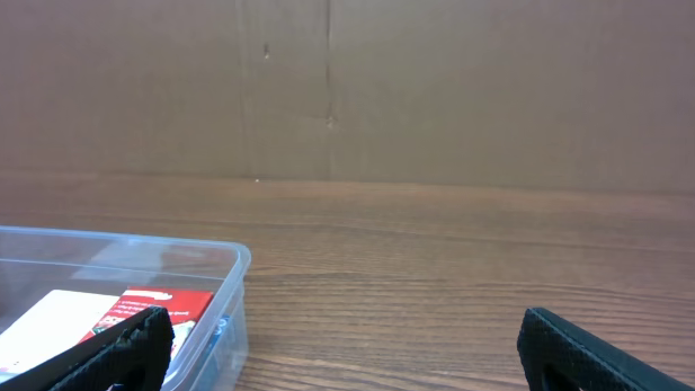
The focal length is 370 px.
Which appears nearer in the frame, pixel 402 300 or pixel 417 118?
pixel 402 300

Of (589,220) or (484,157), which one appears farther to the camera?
(484,157)

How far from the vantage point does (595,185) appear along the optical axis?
0.615m

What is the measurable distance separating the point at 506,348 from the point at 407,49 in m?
0.435

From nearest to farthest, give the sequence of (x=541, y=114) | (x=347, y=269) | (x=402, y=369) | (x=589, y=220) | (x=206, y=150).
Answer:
(x=402, y=369)
(x=347, y=269)
(x=589, y=220)
(x=541, y=114)
(x=206, y=150)

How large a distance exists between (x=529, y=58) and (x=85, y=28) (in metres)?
0.713

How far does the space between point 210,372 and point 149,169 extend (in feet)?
1.801

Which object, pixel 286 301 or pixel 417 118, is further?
pixel 417 118

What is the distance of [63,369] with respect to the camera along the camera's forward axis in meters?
0.063

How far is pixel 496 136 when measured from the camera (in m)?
0.600

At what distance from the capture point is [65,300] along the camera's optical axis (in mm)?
310

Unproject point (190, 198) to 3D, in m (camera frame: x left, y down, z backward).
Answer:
(0.253, 0.006, -0.585)

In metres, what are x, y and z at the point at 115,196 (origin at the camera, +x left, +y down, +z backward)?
(0.385, 0.002, -0.595)

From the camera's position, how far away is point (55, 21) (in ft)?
1.933

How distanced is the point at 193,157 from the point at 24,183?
12.11 inches

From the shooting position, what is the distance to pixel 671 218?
52.2cm

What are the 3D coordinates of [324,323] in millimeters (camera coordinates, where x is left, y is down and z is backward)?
(21, 121, -344)

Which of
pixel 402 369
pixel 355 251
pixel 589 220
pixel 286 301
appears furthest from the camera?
pixel 589 220

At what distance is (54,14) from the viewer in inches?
23.01

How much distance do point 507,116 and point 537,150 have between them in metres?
0.079

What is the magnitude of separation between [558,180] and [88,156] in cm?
85.4

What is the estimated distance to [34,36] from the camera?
23.71 inches

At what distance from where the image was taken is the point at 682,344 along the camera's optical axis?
32.3 cm
